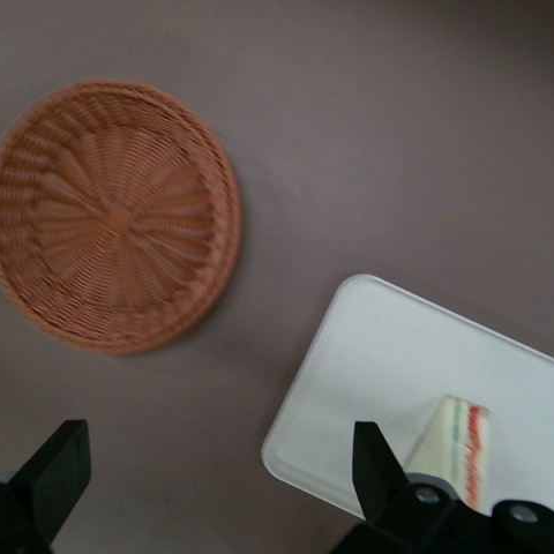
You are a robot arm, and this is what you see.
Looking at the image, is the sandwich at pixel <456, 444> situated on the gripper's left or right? Right.
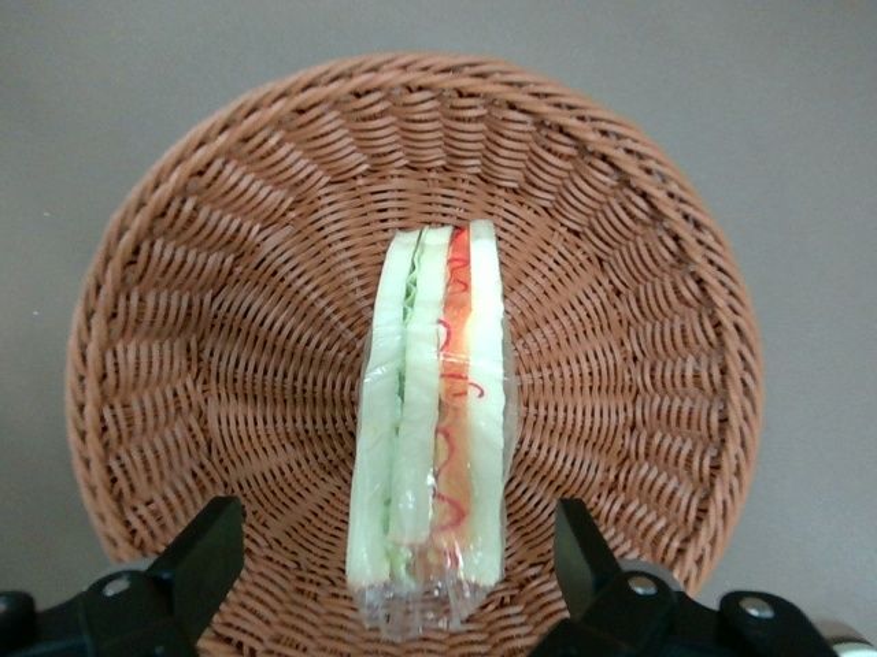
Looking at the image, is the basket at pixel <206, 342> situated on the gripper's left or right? Left.
